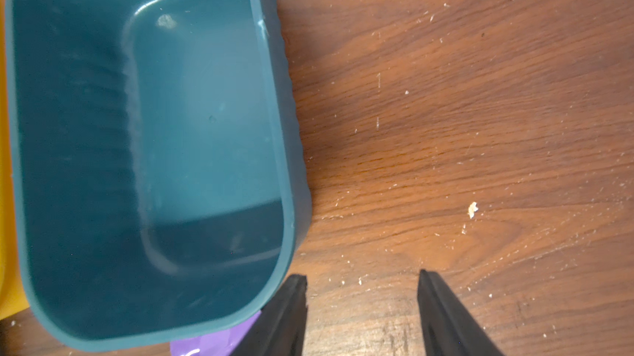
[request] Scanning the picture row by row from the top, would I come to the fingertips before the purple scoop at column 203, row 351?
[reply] Yes.
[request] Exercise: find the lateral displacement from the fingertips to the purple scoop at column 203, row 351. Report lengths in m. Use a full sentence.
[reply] Seen from the wrist camera, the purple scoop at column 203, row 351 is offset from the fingertips by 0.107 meters to the left.
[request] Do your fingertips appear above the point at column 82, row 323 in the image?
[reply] Yes.
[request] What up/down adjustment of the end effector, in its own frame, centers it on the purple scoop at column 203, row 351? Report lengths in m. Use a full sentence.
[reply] The TCP, moving up or down in the tool frame to center on the purple scoop at column 203, row 351, needs to go 0.113 meters down.
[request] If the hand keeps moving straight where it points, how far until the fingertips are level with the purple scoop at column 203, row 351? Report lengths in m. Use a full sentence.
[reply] Projected onto the approach axis, the distance from the fingertips to the purple scoop at column 203, row 351 comes to 0.034 meters.
